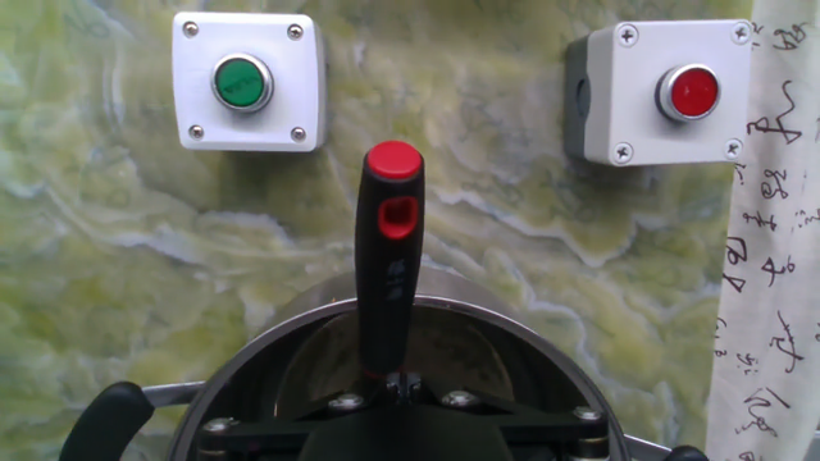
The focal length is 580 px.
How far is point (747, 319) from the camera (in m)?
0.416
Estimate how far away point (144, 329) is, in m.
0.398
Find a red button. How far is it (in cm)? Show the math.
Location: (696, 88)
Edges: (695, 68), (695, 117)
Size in pixels = 117 − 68 = 49 px
Physical size ≈ 2.4 cm
Depth = focal length × physical size ÷ size in pixels = 580 × 2.4 ÷ 49 = 28.4 cm
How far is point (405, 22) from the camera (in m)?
0.369
